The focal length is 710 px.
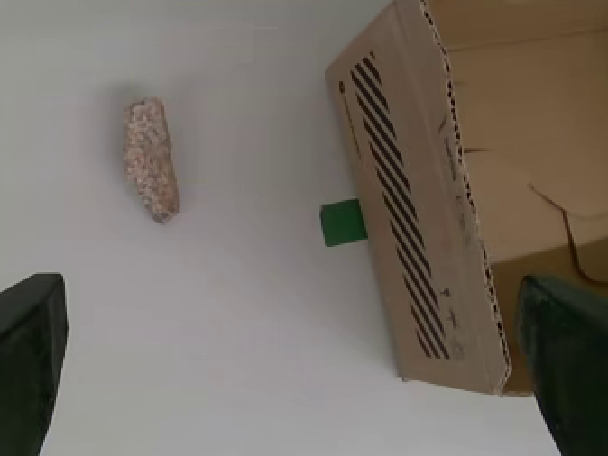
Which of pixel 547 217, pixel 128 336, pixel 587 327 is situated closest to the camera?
pixel 587 327

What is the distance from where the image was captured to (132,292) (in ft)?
1.310

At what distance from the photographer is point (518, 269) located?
47.2 cm

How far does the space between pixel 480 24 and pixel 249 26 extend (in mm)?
139

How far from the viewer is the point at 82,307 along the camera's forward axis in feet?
1.280

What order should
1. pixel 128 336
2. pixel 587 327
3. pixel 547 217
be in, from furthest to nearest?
1. pixel 547 217
2. pixel 128 336
3. pixel 587 327

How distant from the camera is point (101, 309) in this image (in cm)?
39.3

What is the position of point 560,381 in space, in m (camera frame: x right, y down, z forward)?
(0.034, 0.020, 0.099)

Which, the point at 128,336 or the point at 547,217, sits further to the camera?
the point at 547,217

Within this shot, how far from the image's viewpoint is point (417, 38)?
318mm

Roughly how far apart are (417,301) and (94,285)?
0.583ft

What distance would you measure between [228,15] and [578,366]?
378 millimetres

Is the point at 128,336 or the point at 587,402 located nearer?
the point at 587,402

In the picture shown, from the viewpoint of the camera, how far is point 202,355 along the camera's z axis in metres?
0.408

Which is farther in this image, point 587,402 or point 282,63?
point 282,63

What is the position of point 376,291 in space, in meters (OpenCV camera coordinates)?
(0.043, 0.038, 0.445)

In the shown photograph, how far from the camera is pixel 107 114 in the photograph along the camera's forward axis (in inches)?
15.91

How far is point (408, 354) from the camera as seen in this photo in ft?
1.385

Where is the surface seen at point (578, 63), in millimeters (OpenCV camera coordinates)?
(186, -113, 503)

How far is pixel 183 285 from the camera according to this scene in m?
0.409

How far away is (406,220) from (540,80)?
17.7 cm

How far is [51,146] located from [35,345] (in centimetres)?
32.8

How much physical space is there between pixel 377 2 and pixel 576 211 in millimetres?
190
